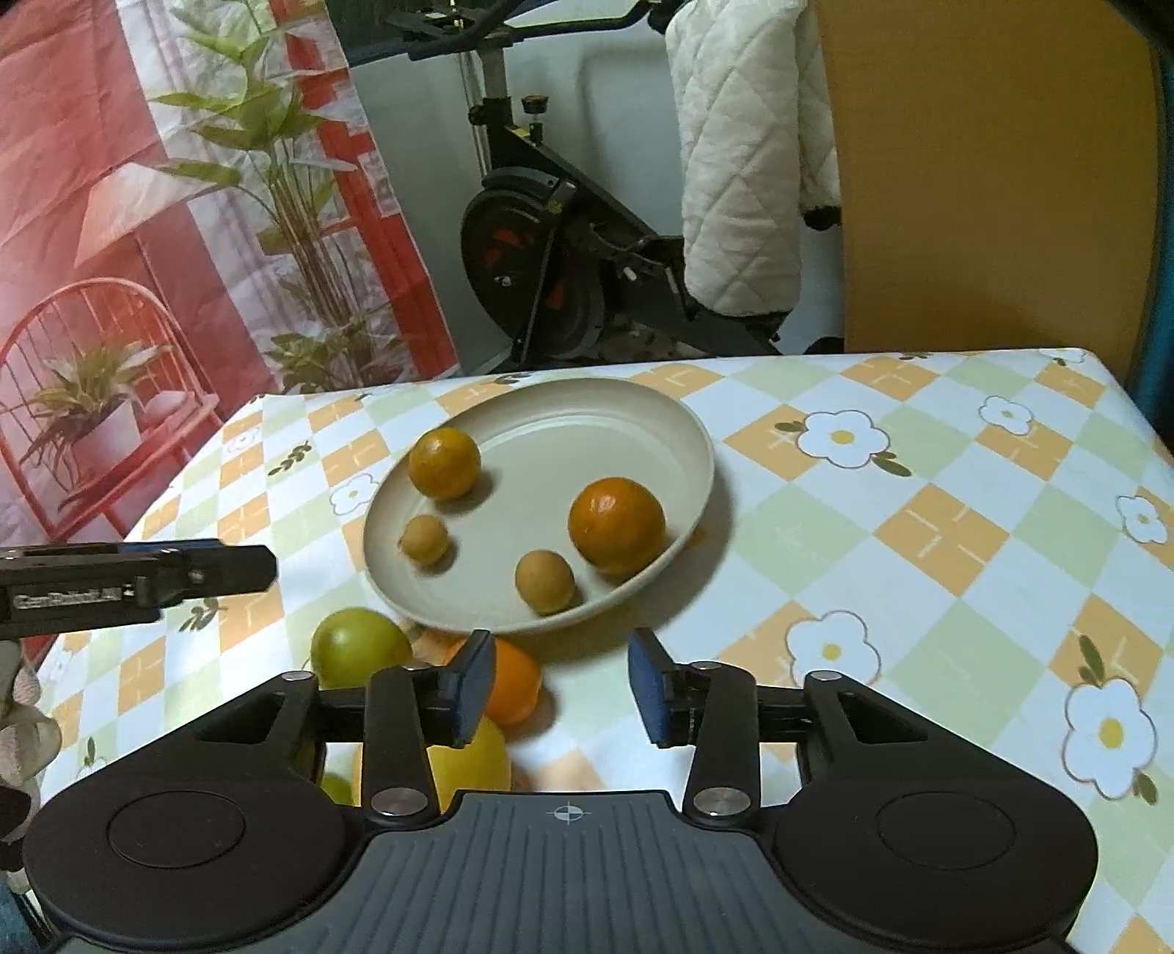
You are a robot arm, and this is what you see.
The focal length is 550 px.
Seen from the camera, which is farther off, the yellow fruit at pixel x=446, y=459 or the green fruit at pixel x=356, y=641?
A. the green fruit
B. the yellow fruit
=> B.
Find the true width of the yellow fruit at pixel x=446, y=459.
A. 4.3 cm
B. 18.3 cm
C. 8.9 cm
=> A.
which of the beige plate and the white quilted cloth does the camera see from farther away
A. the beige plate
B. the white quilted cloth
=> B.
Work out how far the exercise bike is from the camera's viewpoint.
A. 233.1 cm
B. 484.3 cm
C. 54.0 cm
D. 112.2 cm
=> D.
